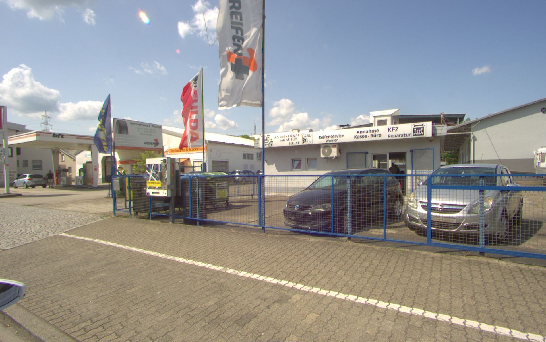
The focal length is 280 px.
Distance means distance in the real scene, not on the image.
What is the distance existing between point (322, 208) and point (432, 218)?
85.4 inches

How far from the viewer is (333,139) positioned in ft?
47.0

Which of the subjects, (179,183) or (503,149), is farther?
(503,149)

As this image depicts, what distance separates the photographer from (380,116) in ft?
242

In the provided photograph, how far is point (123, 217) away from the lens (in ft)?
30.3

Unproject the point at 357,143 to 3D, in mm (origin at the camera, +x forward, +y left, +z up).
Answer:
(14426, -4363, 1627)

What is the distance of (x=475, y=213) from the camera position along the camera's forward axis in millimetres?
5008

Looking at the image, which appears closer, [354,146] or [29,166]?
[354,146]

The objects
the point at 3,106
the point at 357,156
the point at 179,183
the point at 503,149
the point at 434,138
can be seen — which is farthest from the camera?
the point at 503,149

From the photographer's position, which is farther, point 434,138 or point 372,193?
point 434,138

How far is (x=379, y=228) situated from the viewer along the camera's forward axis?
6.77 metres

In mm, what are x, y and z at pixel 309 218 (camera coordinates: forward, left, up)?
(5976, -781, -868)

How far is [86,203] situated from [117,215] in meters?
5.35

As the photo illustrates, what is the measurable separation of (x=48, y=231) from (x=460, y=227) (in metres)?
9.41

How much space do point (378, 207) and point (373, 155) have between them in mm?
9831

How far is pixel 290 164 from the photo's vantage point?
1649cm

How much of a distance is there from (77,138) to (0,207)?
53.6 ft

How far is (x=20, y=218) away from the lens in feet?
29.5

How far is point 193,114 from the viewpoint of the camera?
13029 mm

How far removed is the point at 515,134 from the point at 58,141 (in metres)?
42.0

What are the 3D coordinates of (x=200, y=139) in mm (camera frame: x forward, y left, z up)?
(13181, 3444, 1648)

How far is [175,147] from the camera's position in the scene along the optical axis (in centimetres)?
3268

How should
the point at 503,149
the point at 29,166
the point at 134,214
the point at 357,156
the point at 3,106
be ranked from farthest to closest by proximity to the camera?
the point at 29,166, the point at 503,149, the point at 3,106, the point at 357,156, the point at 134,214
